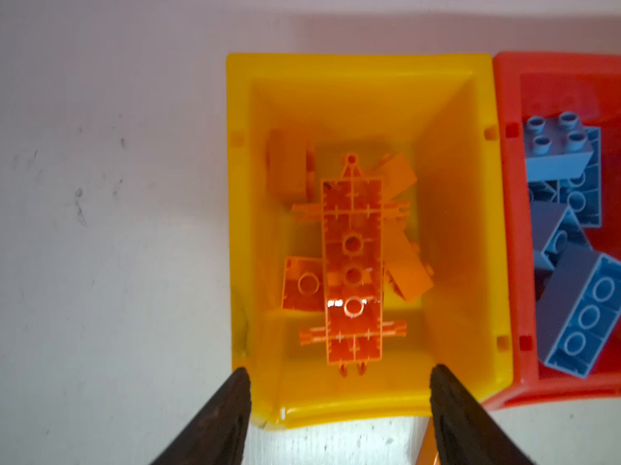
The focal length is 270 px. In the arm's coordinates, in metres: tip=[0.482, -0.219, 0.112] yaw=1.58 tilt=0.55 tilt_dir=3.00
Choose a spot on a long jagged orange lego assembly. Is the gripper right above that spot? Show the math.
Long jagged orange lego assembly: at (335, 285)
Where the gripper would land: (325, 341)
Error right in the image ≈ 0.005 m
Error up in the image ≈ 0.029 m
Image right, in the arm's axes = (cos(yaw), sin(yaw)) = (cos(1.58), sin(1.58)) = (-0.009, 1.000)
Image up, in the arm's axes = (-sin(yaw), cos(yaw)) = (-1.000, -0.009)
Move = error right · image right + error up · image up = 0.005 · (-0.009, 1.000) + 0.029 · (-1.000, -0.009) = (-0.029, 0.005) m
Target = tip + move = (0.482, -0.219) + (-0.029, 0.005) = (0.453, -0.214) m
Distance to move = √((-0.029)² + 0.005²) = 0.029 m
Lined up (within 0.02 m)? 0.029 ≥ 0.02, so no
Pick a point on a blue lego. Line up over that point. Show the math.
Blue lego: at (557, 144)
Where the gripper would land: (325, 341)
Error right in the image ≈ 0.134 m
Error up in the image ≈ 0.103 m
Image right, in the arm's axes = (cos(yaw), sin(yaw)) = (cos(1.58), sin(1.58)) = (-0.009, 1.000)
Image up, in the arm's axes = (-sin(yaw), cos(yaw)) = (-1.000, -0.009)
Move = error right · image right + error up · image up = 0.134 · (-0.009, 1.000) + 0.103 · (-1.000, -0.009) = (-0.104, 0.133) m
Target = tip + move = (0.482, -0.219) + (-0.104, 0.133) = (0.378, -0.086) m
Distance to move = √((-0.104)² + 0.133²) = 0.169 m
Lined up before moving (within 0.02 m)? 0.169 ≥ 0.02, so no
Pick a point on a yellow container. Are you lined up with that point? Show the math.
Yellow container: at (414, 106)
Where the gripper would land: (325, 341)
Error right in the image ≈ 0.048 m
Error up in the image ≈ 0.119 m
Image right, in the arm's axes = (cos(yaw), sin(yaw)) = (cos(1.58), sin(1.58)) = (-0.009, 1.000)
Image up, in the arm's axes = (-sin(yaw), cos(yaw)) = (-1.000, -0.009)
Move = error right · image right + error up · image up = 0.048 · (-0.009, 1.000) + 0.119 · (-1.000, -0.009) = (-0.119, 0.047) m
Target = tip + move = (0.482, -0.219) + (-0.119, 0.047) = (0.363, -0.172) m
Distance to move = √((-0.119)² + 0.047²) = 0.128 m
Lined up (within 0.02 m)? 0.128 ≥ 0.02, so no
